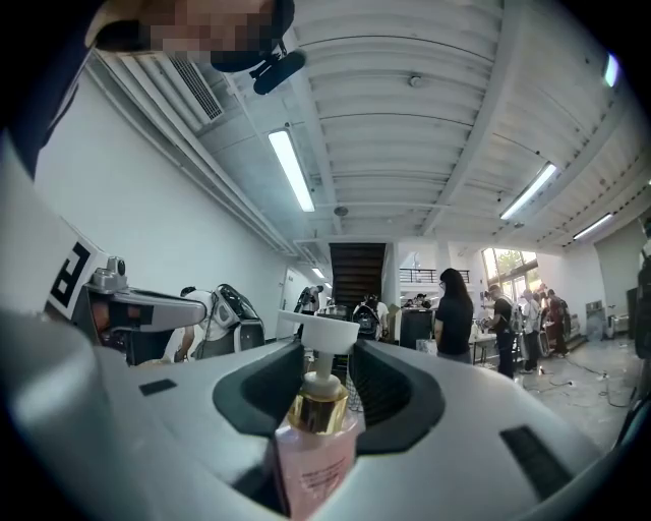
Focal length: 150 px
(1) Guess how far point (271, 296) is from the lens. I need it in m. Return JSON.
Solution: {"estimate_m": 3.626}
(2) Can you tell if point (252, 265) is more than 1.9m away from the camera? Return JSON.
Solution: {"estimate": true}
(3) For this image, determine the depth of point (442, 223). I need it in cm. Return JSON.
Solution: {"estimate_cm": 255.3}
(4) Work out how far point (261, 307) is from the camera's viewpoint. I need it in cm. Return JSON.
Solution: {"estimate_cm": 327.0}
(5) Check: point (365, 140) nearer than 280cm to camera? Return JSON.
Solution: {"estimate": true}
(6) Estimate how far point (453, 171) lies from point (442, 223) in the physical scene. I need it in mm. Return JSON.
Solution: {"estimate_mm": 1310}
